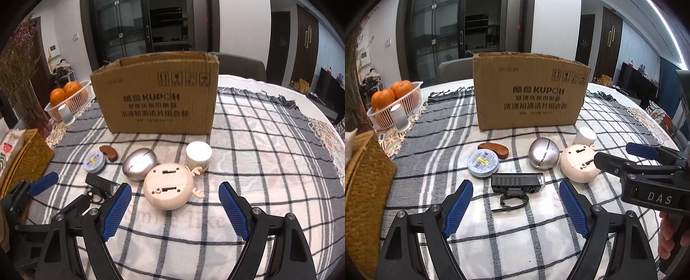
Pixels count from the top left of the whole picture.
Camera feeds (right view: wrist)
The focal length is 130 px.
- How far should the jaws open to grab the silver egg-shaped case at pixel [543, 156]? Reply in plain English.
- About 5.1 cm, judging by the image.
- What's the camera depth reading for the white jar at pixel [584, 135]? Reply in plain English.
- That's 22.0 cm.
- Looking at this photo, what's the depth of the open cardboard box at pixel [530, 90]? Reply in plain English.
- Approximately 22.4 cm.
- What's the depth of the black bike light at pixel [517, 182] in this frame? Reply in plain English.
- 16.3 cm or so.
